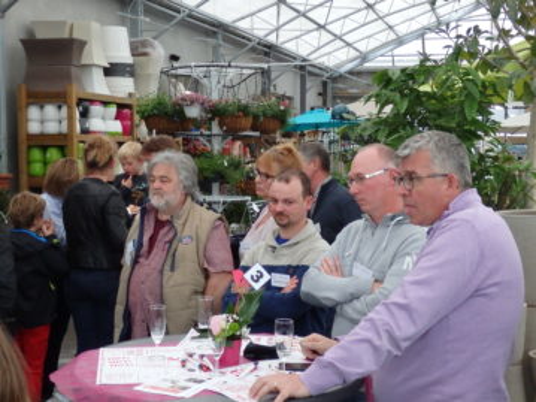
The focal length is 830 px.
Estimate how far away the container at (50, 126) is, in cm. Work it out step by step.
Edge pixels: (42, 127), (60, 127)
Real size ≈ 14.8 cm
Size in pixels = 60 - 42 = 18 px
Depth = focal length * real size / size in pixels = 830 * 14.8 / 18 = 682.4 cm
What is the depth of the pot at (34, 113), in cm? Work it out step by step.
Edge pixels: (34, 104), (34, 120)
Real size ≈ 13.5 cm
Size in pixels = 120 - 104 = 16 px
Depth = focal length * real size / size in pixels = 830 * 13.5 / 16 = 700.3 cm
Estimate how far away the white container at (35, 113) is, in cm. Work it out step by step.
Edge pixels: (34, 104), (34, 120)
Real size ≈ 13.5 cm
Size in pixels = 120 - 104 = 16 px
Depth = focal length * real size / size in pixels = 830 * 13.5 / 16 = 700.3 cm
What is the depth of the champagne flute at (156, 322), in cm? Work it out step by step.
Edge pixels: (157, 303), (157, 345)
Real size ≈ 11.2 cm
Size in pixels = 345 - 303 = 42 px
Depth = focal length * real size / size in pixels = 830 * 11.2 / 42 = 221.3 cm
